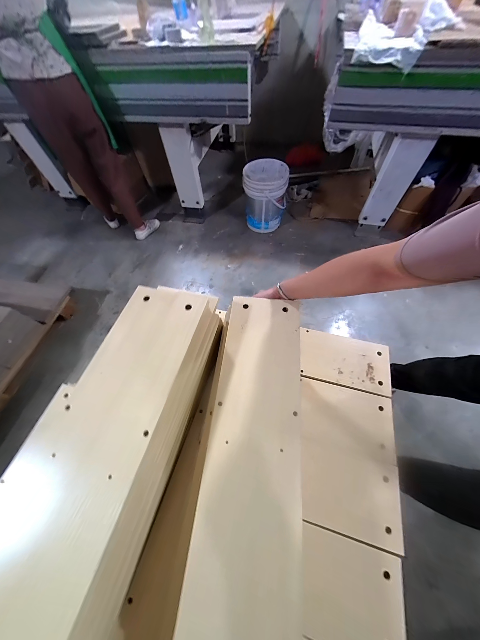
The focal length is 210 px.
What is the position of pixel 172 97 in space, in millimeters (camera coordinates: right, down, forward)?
(-375, -1239, 1166)

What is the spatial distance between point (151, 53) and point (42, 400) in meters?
2.057

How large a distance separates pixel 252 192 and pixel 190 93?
59.9 centimetres

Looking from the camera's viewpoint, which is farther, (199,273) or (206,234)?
(206,234)

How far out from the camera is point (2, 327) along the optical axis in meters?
0.998

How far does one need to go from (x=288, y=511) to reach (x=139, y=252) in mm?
1807

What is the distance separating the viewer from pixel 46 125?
44.62 inches

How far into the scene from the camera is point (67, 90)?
1.054m

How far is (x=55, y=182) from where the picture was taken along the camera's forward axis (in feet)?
6.118

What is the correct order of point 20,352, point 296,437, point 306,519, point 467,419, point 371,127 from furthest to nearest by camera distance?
point 371,127 > point 20,352 > point 467,419 > point 306,519 > point 296,437

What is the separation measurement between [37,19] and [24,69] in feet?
0.642

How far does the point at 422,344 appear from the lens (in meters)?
1.140

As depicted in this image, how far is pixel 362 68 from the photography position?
100.8cm

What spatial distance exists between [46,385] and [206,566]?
1.494 metres

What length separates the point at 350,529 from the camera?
48.2 centimetres

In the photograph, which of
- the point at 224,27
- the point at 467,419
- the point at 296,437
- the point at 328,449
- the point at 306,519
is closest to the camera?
the point at 296,437

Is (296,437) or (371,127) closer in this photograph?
(296,437)

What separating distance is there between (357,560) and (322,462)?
0.183 metres

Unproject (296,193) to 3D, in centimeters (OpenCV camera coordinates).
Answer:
(54.8, -122.4, 203.3)

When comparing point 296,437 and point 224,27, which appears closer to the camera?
point 296,437

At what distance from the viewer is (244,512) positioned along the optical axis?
34.5 centimetres

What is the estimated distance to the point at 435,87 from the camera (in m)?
0.999

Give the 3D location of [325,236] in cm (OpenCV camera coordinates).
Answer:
(68.1, -66.2, 166.6)
